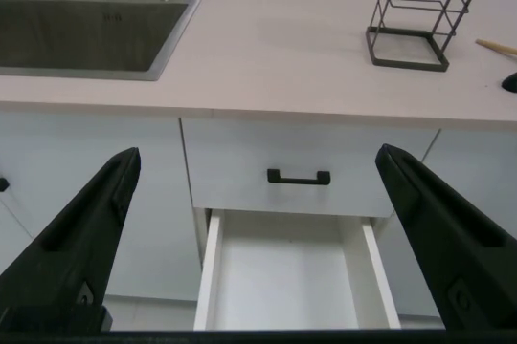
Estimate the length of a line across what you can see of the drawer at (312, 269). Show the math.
True span ≈ 32.3 cm
Edges: (203, 269), (383, 269)
Apparent span = 383 - 203 = 180 px
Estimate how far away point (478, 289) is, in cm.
7.6
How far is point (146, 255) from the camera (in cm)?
72.6
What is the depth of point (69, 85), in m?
0.470
